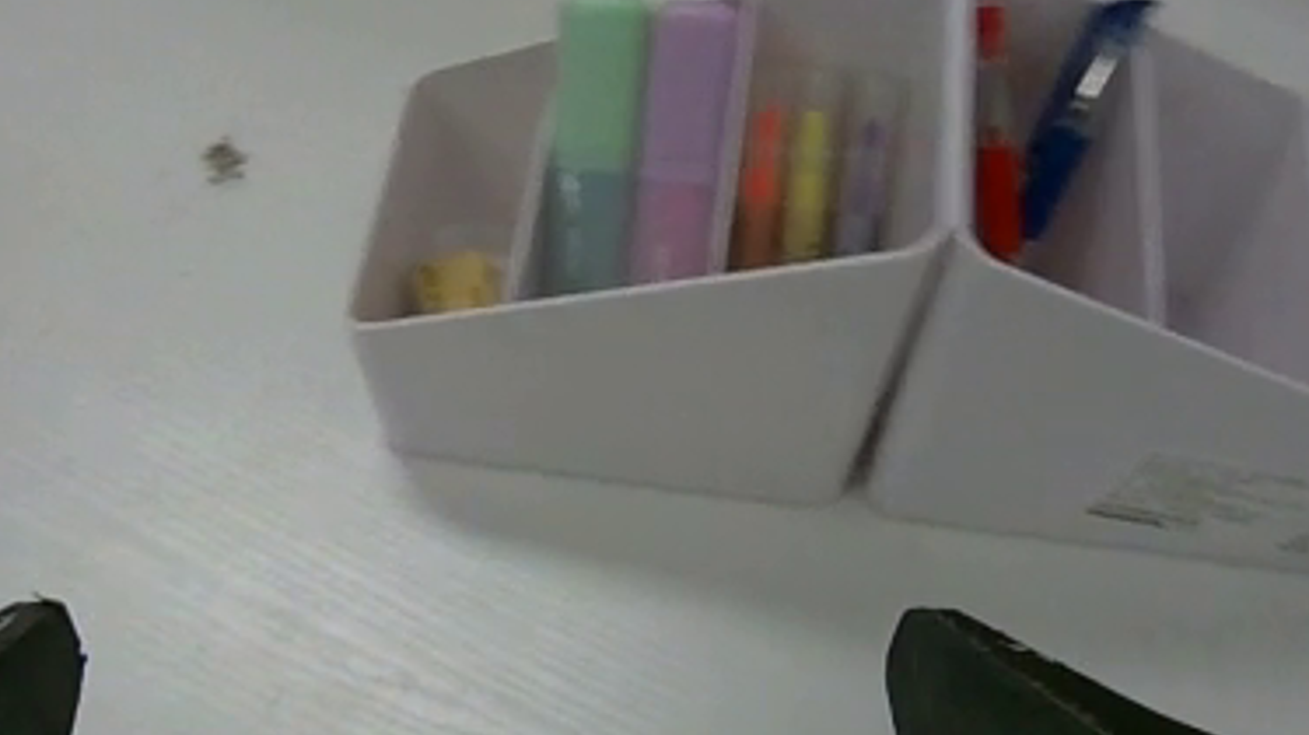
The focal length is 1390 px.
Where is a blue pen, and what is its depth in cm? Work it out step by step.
Pixel: (1097, 54)
Opposite edges: (1022, 226), (1123, 2)
Size in pixels = √((1123 - 1022)² + (226 - 2)²) = 246 px
True size ≈ 5.9 cm
Depth = focal length × true size / size in pixels = 1390 × 5.9 / 246 = 33.3 cm
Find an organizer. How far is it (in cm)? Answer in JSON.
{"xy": [1230, 369], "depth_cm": 30.9}
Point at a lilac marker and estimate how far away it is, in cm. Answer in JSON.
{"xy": [691, 36], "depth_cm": 35.1}
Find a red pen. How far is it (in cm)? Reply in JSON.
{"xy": [995, 113], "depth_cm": 34.0}
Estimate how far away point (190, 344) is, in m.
0.456
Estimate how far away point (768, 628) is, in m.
0.395
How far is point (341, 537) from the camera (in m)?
0.418
